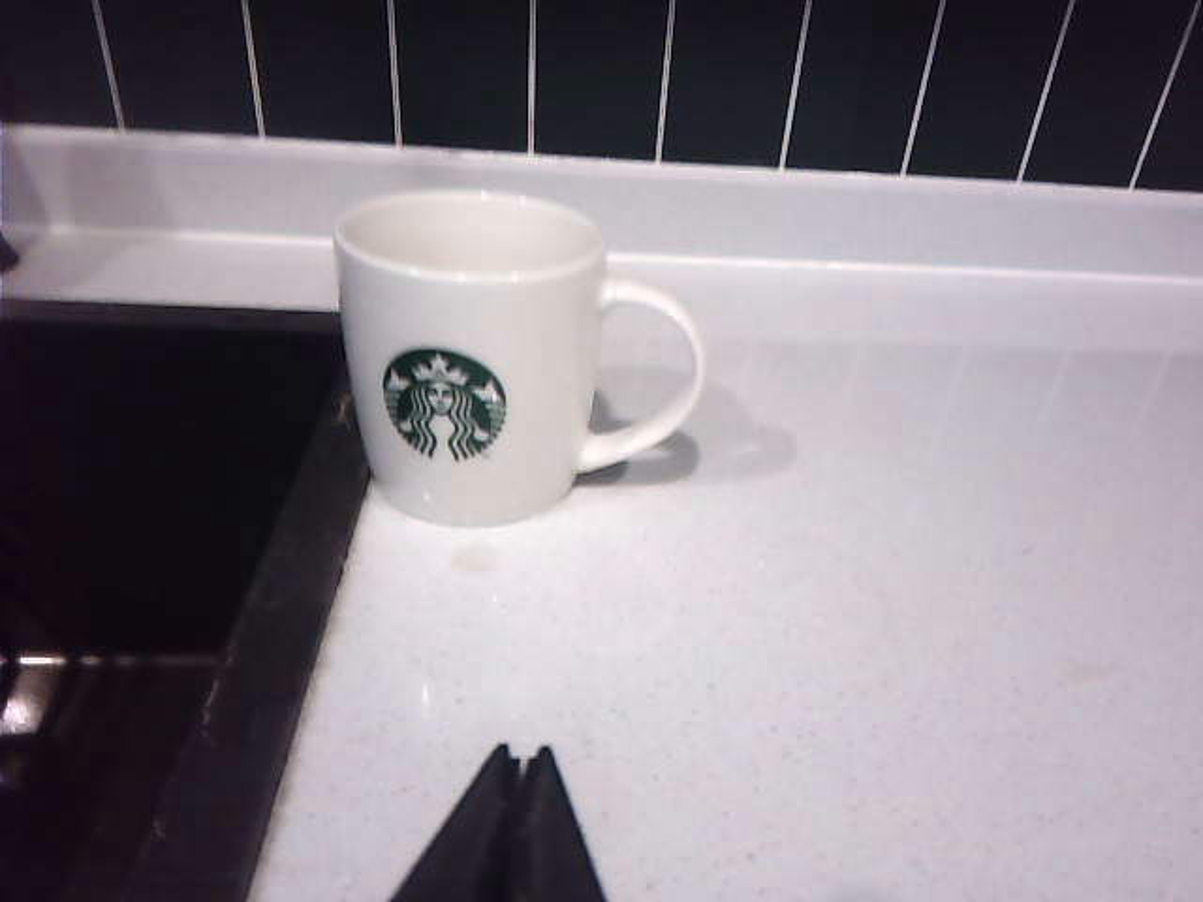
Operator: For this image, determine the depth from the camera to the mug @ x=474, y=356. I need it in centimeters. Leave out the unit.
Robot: 25.6
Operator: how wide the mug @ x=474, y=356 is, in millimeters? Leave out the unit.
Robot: 111
